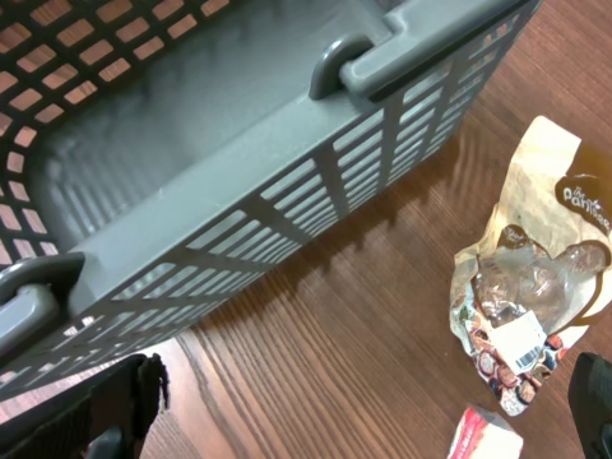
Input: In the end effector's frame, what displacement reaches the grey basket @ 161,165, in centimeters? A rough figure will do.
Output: Measured from the fingertips in gripper coordinates, the grey basket @ 161,165 lies 18 cm to the left, 4 cm down and 29 cm forward.
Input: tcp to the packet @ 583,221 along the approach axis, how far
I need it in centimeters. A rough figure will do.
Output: It's 23 cm.
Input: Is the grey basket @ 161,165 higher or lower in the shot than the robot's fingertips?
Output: The grey basket @ 161,165 is higher in the shot.
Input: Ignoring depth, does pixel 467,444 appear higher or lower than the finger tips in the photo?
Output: Pixel 467,444 is lower in the photo.
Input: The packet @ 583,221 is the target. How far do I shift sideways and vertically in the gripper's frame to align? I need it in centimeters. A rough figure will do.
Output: In the tool frame, pointing the fingers straight at the packet @ 583,221 calls for a shift of 18 cm to the right and 7 cm down.
